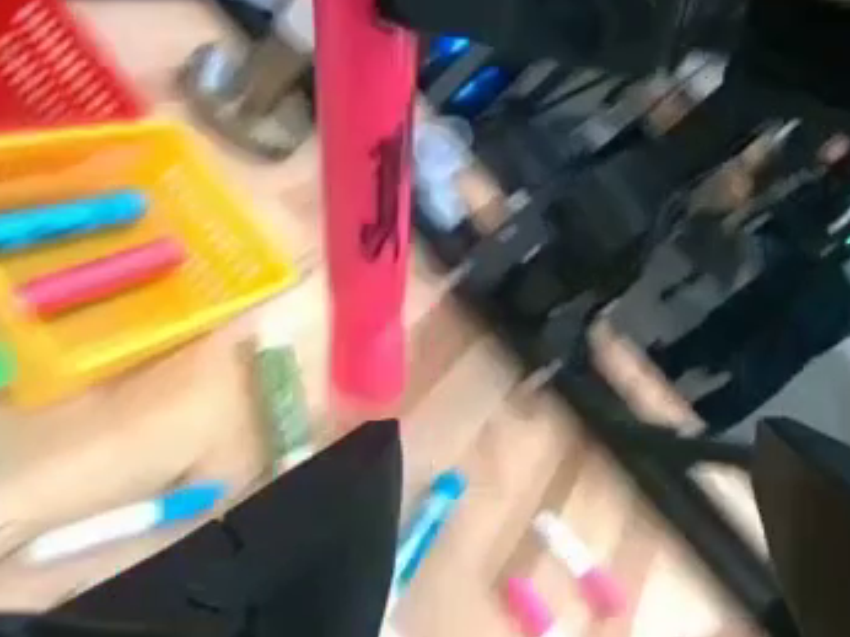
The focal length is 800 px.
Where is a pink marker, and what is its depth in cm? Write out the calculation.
Location: (598, 584)
Edges: (539, 514), (619, 614)
Apparent span = √((619 - 539)² + (614 - 514)²) = 128 px
Physical span ≈ 8.9 cm
Depth = focal length × physical span / apparent span = 800 × 8.9 / 128 = 55.6 cm
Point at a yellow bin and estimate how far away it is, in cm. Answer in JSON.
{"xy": [183, 185], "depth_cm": 43.9}
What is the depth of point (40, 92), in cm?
43.4
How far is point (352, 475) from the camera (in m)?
0.085
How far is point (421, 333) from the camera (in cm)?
58.5
